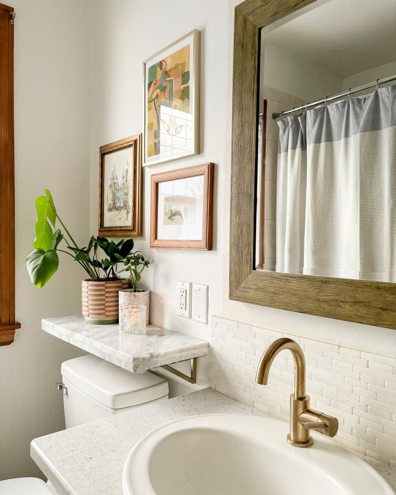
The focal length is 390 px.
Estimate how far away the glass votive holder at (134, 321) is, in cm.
130.0
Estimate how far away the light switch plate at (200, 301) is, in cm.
120.3
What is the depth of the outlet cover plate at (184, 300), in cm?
126.0
